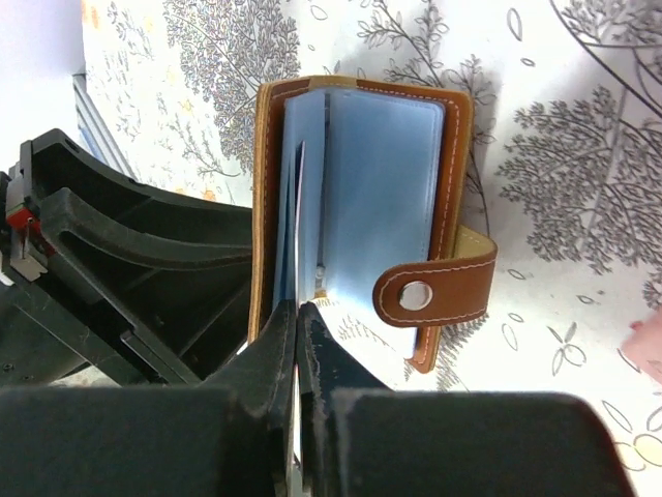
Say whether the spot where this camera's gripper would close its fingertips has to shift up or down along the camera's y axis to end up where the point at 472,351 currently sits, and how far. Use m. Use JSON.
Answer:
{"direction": "down", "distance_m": 0.019}

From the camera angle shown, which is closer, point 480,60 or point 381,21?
point 480,60

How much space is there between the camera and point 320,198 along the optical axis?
6.15 inches

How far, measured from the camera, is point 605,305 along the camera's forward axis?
0.132 meters

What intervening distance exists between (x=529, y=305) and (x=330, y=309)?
4.28 inches

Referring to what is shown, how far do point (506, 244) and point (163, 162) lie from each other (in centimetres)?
30.4

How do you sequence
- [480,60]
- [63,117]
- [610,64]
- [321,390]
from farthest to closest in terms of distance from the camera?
[63,117] → [480,60] → [610,64] → [321,390]

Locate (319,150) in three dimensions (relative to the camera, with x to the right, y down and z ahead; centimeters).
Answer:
(-0.4, -3.3, 15.0)

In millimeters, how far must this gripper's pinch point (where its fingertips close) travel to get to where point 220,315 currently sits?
63

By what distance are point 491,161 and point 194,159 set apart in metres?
0.232

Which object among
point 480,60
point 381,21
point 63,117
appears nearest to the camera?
point 480,60

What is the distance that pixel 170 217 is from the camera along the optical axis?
207 mm

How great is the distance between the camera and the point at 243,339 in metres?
0.207

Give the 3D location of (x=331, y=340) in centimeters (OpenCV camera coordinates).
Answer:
(0.0, 2.2, 10.6)

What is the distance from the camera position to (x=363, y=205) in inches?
6.06

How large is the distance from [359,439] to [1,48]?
2.000 ft

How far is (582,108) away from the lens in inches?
4.82

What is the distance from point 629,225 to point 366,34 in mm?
110

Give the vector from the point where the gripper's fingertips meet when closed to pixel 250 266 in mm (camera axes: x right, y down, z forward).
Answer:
(-24, -12, 45)

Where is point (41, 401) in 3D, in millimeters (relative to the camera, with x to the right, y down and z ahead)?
(-22, 11, 31)

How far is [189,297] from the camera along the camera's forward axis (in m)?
0.184

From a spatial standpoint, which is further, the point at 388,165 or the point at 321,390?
the point at 388,165

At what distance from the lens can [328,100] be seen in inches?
5.88

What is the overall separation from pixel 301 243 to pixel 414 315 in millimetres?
42

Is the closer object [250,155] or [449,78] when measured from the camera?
[449,78]

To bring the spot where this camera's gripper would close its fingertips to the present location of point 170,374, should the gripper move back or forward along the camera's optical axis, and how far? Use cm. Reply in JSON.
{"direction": "forward", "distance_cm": 2.9}

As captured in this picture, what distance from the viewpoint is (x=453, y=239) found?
148 millimetres
